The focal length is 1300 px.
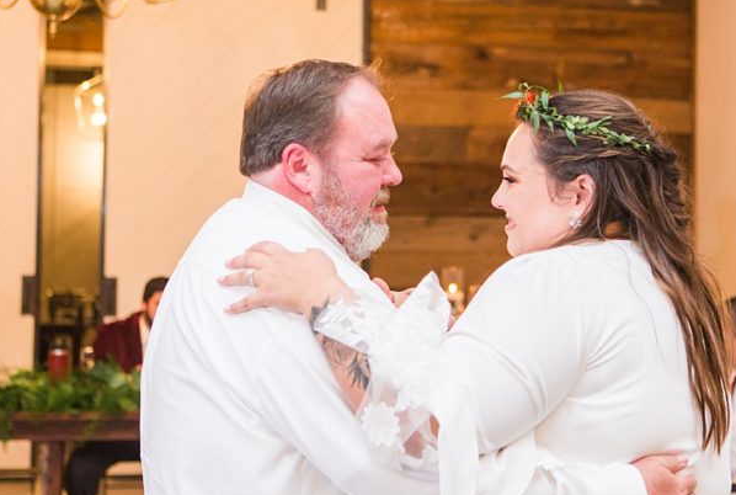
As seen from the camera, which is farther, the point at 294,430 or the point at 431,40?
the point at 431,40

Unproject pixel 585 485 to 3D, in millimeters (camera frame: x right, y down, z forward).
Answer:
(300, 330, 1798)

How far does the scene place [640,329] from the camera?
182 cm

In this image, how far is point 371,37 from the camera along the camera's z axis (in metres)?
9.23

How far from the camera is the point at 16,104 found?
9003 mm

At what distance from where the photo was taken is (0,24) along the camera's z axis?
899 cm

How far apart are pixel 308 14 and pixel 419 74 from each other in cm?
89

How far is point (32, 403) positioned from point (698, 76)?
581 centimetres

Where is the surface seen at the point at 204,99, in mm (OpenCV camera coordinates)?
(-1124, -1027, 9093)

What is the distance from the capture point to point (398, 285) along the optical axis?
922 centimetres

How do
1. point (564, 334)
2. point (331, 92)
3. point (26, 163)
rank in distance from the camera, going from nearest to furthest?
point (564, 334), point (331, 92), point (26, 163)

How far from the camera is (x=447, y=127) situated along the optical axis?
928 cm

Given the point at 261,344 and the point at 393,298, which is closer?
the point at 261,344

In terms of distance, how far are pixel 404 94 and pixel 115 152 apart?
80.1 inches

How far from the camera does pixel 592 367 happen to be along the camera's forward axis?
1.80 m

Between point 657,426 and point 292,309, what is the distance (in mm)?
551

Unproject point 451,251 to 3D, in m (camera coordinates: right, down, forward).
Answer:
(0.59, 0.03, 9.26)

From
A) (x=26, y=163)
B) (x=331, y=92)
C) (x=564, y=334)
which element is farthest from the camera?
(x=26, y=163)

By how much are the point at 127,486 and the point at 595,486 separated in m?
7.70

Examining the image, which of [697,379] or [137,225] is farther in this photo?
[137,225]

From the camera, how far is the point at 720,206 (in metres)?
9.17

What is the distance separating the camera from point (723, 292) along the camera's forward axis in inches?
82.1

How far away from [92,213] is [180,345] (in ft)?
34.0
